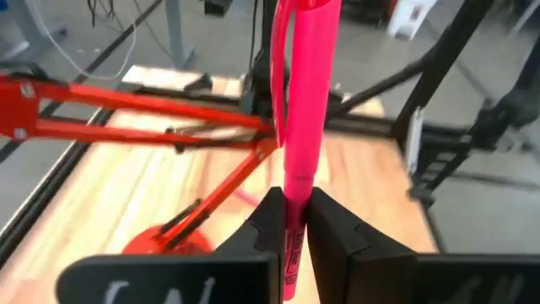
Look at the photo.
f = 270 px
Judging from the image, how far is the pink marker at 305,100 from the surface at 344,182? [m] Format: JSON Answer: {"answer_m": 0.558}
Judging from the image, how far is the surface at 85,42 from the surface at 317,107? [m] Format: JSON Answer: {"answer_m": 3.089}
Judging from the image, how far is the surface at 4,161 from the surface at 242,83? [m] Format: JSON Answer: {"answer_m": 1.626}
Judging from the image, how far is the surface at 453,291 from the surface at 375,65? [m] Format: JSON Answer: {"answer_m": 3.213}
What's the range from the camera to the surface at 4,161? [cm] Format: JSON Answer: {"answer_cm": 153.4}
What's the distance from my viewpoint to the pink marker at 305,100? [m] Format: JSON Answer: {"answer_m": 0.078}
